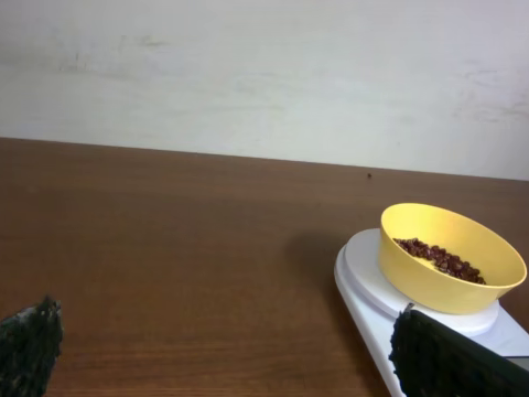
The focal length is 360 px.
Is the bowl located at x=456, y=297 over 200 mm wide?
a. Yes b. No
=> b
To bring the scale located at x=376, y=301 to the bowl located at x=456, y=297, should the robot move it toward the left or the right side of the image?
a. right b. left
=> a
